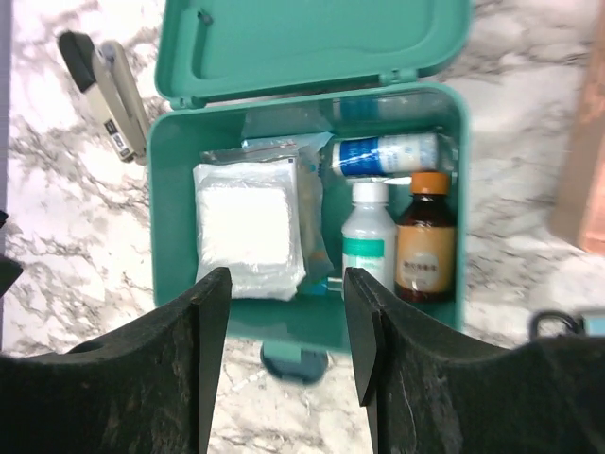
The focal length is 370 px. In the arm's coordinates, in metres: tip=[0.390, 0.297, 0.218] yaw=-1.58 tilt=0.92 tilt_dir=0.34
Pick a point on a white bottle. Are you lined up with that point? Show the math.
White bottle: pixel (371, 229)
Going straight down, the gripper lands at: (372, 244)
Error right in the picture ≈ -0.001 m
Error up in the picture ≈ 0.012 m
Picture right, in the arm's axes = (cos(yaw), sin(yaw)) = (cos(-1.58), sin(-1.58)) = (-0.009, -1.000)
Picture up, in the arm's axes = (-sin(yaw), cos(yaw)) = (1.000, -0.009)
Move = error right × picture right + error up × picture up = -0.001 × (-0.009, -1.000) + 0.012 × (1.000, -0.009) = (0.012, 0.001) m
Goal = tip + move = (0.390, 0.297) + (0.012, 0.001) = (0.402, 0.298) m
Length of the move = √(0.012² + 0.001²) = 0.012 m
Lined up (within 0.02 m)? 0.012 < 0.02, so yes
